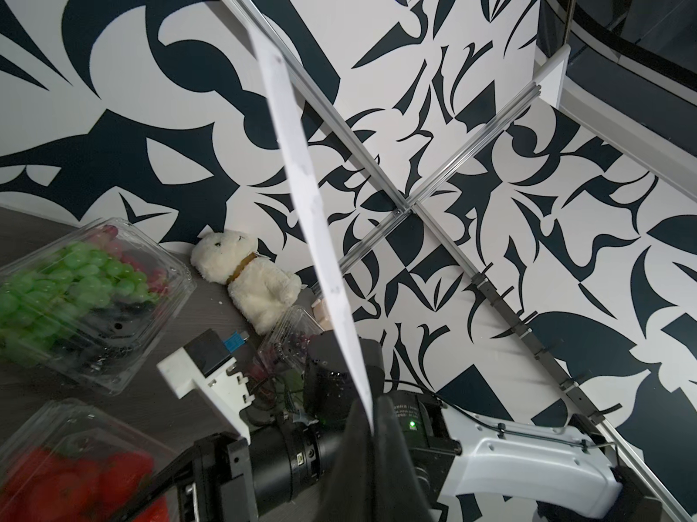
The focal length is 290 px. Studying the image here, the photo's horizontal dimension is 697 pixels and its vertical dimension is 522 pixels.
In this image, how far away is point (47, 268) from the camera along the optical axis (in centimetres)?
32.6

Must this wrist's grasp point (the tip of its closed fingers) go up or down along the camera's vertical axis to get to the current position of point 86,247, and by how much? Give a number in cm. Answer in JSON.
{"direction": "up", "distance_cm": 6.3}

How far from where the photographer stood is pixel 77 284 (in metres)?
0.345

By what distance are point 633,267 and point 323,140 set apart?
786mm

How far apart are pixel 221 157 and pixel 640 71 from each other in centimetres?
239.1

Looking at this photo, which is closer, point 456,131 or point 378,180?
point 378,180

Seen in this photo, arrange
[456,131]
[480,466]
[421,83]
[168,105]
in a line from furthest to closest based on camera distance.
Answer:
1. [456,131]
2. [421,83]
3. [168,105]
4. [480,466]

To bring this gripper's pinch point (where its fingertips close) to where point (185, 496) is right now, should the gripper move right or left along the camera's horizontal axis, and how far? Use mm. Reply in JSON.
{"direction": "left", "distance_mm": 119}

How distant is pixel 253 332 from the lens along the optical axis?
0.647 m

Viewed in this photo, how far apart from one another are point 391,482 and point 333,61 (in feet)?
1.973

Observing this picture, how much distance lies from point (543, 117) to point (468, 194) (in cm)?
30.4

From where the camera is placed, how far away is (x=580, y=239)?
72.4cm

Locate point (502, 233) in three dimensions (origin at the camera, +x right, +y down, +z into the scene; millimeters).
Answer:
(451, -75, 823)

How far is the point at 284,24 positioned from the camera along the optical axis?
1.466 ft

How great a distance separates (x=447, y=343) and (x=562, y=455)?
1.787 ft

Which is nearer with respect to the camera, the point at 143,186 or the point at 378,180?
the point at 143,186

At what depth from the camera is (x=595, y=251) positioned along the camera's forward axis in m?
0.702

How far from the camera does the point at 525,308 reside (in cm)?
75.3

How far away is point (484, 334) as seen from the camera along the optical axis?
790mm

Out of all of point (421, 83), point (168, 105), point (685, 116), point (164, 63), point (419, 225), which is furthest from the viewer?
point (685, 116)

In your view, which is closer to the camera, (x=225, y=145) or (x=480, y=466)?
(x=480, y=466)

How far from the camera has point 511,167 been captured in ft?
2.796

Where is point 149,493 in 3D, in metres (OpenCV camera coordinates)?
(-0.136, 0.150, 0.215)

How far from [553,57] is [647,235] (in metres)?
0.701

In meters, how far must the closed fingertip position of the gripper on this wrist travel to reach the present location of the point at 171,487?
0.208

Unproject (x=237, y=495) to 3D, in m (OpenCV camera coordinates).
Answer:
(-0.073, 0.147, 0.205)

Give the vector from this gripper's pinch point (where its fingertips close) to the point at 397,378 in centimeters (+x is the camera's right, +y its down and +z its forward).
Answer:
(14.5, 28.3, 78.5)
